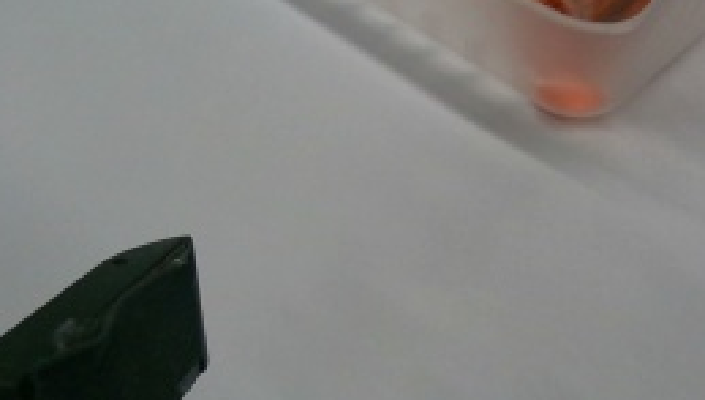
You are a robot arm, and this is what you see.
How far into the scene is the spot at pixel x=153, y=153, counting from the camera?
24.6 centimetres

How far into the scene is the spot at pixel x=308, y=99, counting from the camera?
25.3 centimetres

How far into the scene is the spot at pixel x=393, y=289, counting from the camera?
19.0 centimetres

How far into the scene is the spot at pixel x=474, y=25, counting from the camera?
22.3 centimetres

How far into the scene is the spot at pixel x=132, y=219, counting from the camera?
22.7 centimetres

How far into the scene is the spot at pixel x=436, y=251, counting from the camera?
19.7 centimetres

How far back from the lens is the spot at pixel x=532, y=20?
19.6 centimetres

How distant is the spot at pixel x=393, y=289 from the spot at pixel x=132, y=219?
10.1 centimetres

